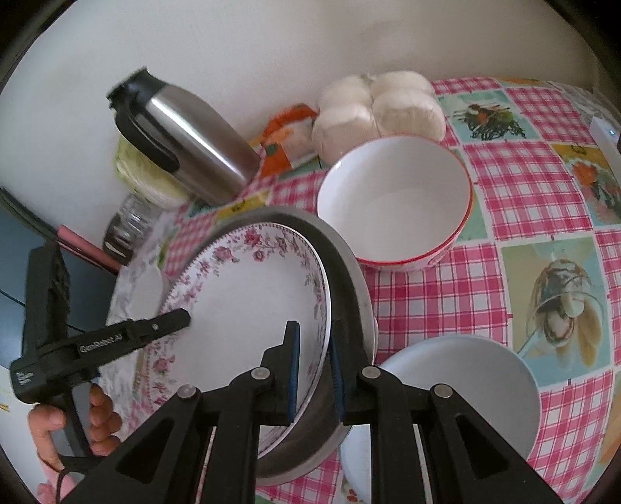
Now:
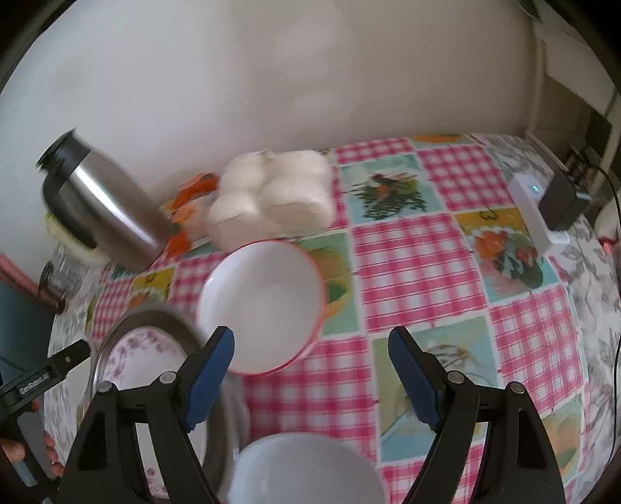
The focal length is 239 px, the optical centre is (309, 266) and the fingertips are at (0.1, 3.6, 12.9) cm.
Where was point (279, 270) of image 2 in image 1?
[410, 167]
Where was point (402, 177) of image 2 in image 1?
[497, 108]
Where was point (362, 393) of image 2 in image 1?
[495, 305]
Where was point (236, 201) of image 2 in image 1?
[348, 109]
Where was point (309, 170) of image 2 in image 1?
[417, 86]
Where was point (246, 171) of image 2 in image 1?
[350, 88]
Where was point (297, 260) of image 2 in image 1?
[435, 152]
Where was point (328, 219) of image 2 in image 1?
[442, 131]
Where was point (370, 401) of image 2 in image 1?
[504, 314]
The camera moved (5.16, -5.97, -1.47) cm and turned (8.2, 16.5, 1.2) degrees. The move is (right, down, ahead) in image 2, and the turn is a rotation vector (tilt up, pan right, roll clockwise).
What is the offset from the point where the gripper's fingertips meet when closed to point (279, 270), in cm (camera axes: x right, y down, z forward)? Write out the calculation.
Same point in image 1: (410, 167)
Lens distortion: too large to triangulate
Depth by eye ≈ 21.5 cm
Right of the camera = (x − centre x) × depth / focal length = (279 − 309) × 21.5 / 239 = -2.7 cm
Down from the camera = (y − centre y) × depth / focal length = (270 − 266) × 21.5 / 239 = 0.4 cm
Offset = (right, down, depth) − fingertips = (-2.7, 0.4, 21.5) − (0.1, 3.6, 12.9) = (-2.8, -3.2, 8.6) cm
Between the fingers? no
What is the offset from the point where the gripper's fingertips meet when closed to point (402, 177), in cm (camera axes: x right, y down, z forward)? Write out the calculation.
Same point in image 1: (497, 108)
Lens distortion: too large to triangulate
Depth by eye ≈ 28.8 cm
Right of the camera ≈ 12.5 cm
Down from the camera ≈ -11.9 cm
Offset = (right, down, depth) − fingertips = (12.5, -11.9, 28.8) − (0.1, 3.6, 12.9) = (12.4, -15.5, 15.9) cm
Between the fingers? no
